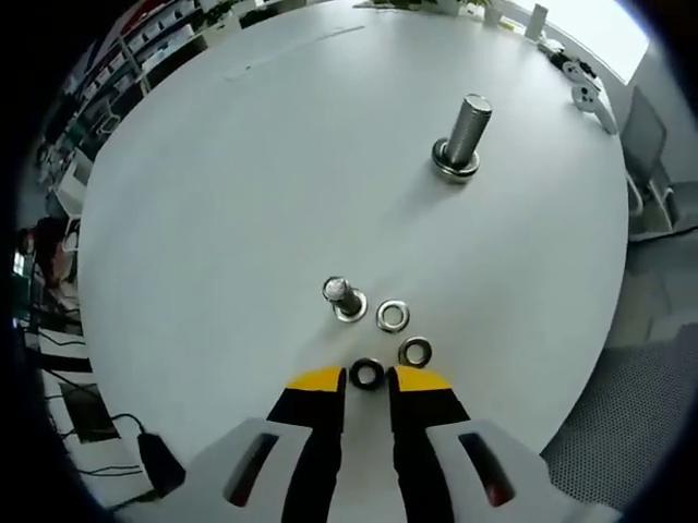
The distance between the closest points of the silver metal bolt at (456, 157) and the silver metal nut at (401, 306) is 0.09 metres.
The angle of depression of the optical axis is 73 deg.
